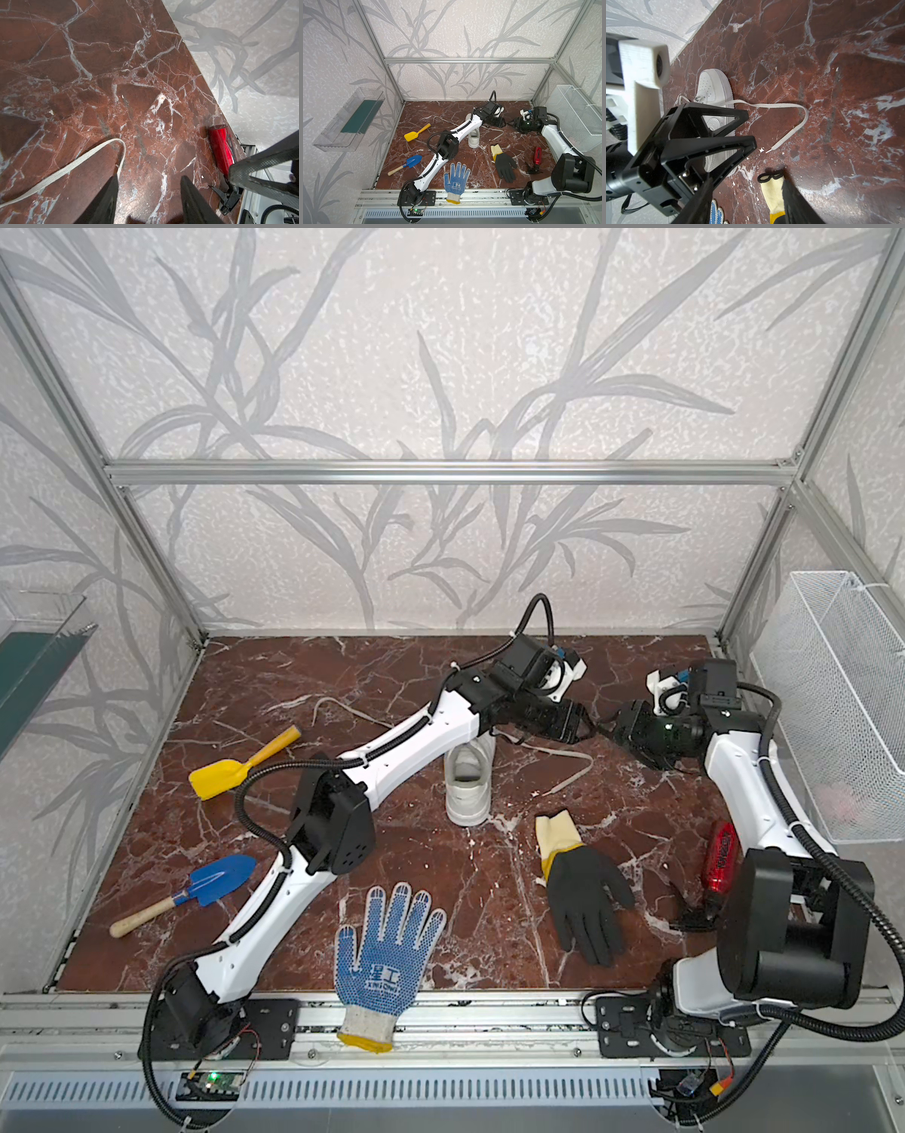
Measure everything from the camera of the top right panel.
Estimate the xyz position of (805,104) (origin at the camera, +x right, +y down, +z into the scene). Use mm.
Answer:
(85, -12, 226)

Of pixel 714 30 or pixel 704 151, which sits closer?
pixel 704 151

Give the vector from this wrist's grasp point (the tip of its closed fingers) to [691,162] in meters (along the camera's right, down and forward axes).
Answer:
(-0.048, -0.010, 0.012)

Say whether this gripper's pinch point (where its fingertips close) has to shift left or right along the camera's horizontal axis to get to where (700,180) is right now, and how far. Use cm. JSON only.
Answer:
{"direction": "left", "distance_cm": 4.7}

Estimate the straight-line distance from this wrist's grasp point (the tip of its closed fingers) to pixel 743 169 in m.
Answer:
0.245

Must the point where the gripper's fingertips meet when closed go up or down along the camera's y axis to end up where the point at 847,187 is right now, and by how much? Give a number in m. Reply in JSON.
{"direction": "down", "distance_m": 0.052}

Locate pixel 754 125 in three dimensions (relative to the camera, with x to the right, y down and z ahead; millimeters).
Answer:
(-4, 31, 297)

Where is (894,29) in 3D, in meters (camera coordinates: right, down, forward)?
(0.163, -0.091, 0.163)

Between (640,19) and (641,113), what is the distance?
53.3 cm

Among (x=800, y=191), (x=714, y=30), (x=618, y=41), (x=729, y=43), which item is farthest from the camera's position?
(x=714, y=30)

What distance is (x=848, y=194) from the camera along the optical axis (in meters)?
0.192

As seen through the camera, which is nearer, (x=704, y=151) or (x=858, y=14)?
(x=704, y=151)

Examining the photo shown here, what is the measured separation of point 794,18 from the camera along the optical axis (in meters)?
0.234

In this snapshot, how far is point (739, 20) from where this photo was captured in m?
0.317

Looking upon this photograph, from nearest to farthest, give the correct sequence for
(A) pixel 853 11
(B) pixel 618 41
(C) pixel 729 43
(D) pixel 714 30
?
(B) pixel 618 41, (A) pixel 853 11, (C) pixel 729 43, (D) pixel 714 30

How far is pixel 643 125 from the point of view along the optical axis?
103 millimetres

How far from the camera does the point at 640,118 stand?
3.87 inches

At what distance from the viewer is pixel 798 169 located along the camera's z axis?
0.774 ft

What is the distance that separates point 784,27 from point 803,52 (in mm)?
63

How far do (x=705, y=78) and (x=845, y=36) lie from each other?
29.6 cm

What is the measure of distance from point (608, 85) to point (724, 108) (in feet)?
0.341

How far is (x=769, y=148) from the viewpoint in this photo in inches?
10.75

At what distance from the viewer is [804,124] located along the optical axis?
0.228 meters

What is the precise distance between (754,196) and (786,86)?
24.9cm

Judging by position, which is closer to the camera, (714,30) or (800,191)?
(800,191)

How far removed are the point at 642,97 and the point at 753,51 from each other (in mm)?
246

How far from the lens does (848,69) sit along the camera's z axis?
0.189 metres
